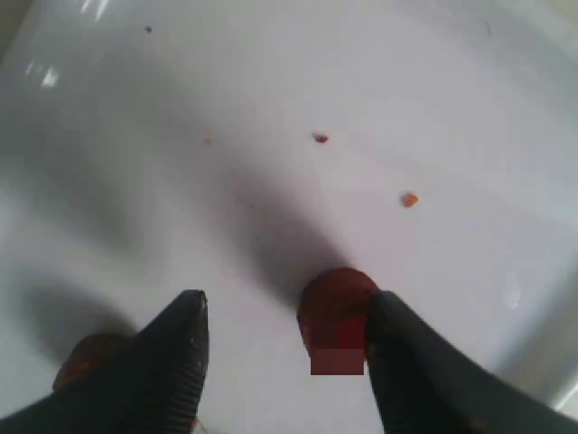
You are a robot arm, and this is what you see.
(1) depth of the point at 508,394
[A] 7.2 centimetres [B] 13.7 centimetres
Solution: [A] 7.2 centimetres
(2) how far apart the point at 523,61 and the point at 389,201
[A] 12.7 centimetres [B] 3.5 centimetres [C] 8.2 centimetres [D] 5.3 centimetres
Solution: [D] 5.3 centimetres
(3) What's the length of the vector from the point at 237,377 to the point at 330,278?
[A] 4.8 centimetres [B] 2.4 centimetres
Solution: [A] 4.8 centimetres
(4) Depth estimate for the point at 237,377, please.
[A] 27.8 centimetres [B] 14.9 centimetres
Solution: [B] 14.9 centimetres
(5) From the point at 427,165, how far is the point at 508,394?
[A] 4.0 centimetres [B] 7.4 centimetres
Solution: [B] 7.4 centimetres
